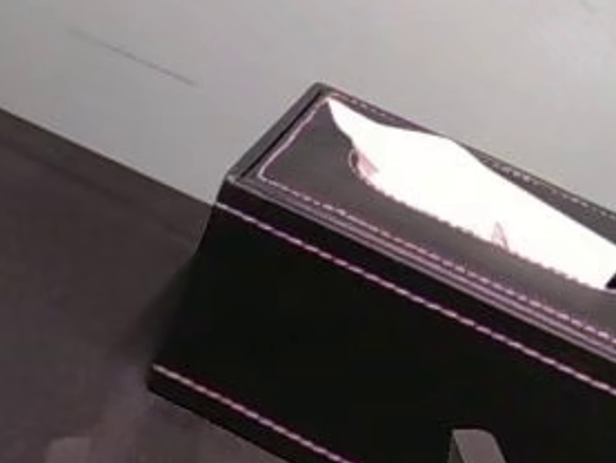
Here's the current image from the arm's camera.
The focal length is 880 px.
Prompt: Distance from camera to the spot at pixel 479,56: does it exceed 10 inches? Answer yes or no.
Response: yes

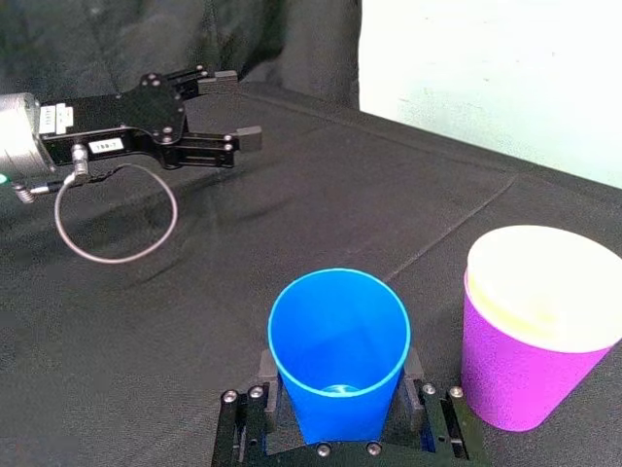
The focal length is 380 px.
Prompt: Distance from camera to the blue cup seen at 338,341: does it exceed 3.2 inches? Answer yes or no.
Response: yes

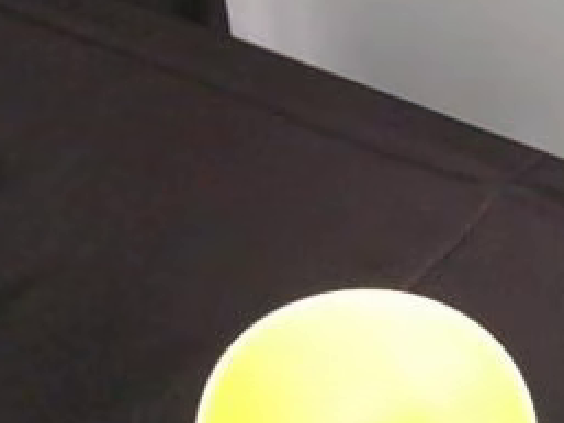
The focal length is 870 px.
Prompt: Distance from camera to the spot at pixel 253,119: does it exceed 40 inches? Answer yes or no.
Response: no

